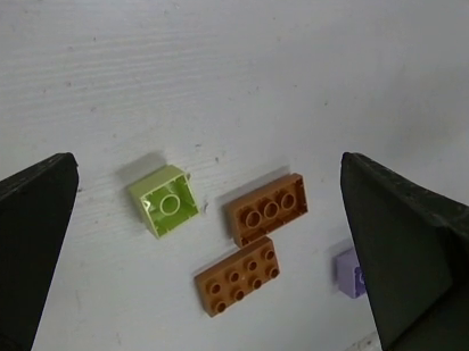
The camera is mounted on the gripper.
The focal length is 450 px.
> In image coordinates where x increases rightward, what sign, negative or positive, does the horizontal displacement from the orange-brown lego at pixel (238, 275) to the yellow-green lego at pixel (163, 195) have?
a: negative
b: positive
a: negative
> If the light purple lego at pixel (350, 277) rolls and bumps the orange-brown lego at pixel (238, 275), does the orange-brown lego at pixel (238, 275) get pushed left or right as the camera sees it?
a: left
b: right
a: left
> If this photo were flipped top to bottom, which half would the light purple lego at pixel (350, 277) appear in, left or right?
a: right
b: left
a: right
> Suppose you stand behind the camera facing the same way. Which shoulder, right or left, is the yellow-green lego at pixel (163, 195) closer to?
a: right
b: left
b: left
> If the image is revealed gradually from the bottom up, which of the orange-brown lego at pixel (238, 275) or the yellow-green lego at pixel (163, 195) appears first?
a: the yellow-green lego
b: the orange-brown lego
b: the orange-brown lego
